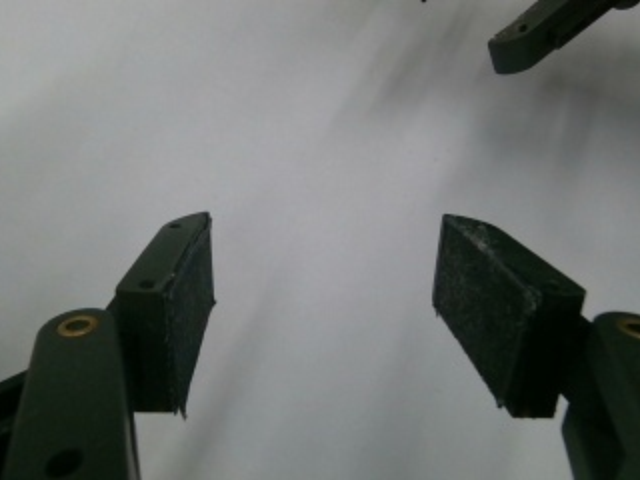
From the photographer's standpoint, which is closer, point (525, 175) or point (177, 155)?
point (177, 155)

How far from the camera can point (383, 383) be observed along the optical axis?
172 mm

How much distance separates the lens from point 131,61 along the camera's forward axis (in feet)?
0.671

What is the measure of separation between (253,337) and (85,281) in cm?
6.7

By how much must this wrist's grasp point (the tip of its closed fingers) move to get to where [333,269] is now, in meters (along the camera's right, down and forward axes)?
(0.005, 0.010, 0.075)

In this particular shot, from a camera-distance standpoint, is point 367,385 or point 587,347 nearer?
point 587,347

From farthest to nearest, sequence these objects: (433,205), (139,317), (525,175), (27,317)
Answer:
(525,175) → (433,205) → (27,317) → (139,317)

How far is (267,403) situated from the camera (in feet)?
0.513

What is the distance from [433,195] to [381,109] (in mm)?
55

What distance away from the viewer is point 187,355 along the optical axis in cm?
8.2

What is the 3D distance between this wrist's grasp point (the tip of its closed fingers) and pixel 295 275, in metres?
0.071

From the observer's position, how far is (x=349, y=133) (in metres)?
0.220

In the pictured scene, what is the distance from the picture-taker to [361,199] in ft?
0.675

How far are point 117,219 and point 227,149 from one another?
0.193 feet

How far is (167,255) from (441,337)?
0.449 ft

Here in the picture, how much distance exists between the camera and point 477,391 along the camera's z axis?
0.181 meters

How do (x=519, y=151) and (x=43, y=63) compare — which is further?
(x=519, y=151)

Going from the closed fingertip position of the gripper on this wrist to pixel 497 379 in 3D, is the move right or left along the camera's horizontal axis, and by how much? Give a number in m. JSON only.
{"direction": "right", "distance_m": 0.033}

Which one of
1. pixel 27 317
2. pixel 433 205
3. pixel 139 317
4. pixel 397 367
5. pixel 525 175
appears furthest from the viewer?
pixel 525 175

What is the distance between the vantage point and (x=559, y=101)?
27.1 cm

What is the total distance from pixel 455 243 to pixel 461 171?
0.140 m

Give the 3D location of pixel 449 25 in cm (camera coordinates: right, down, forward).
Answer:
(7.9, -13.4, 27.6)

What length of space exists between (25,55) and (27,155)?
0.186 ft

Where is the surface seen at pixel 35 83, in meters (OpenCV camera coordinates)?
(-0.130, -0.072, 0.186)

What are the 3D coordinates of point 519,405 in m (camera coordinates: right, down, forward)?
(0.036, 0.030, 0.081)

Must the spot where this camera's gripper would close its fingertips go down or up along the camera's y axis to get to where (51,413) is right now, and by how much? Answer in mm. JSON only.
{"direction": "down", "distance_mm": 19}

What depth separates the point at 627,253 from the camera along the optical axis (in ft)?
0.769
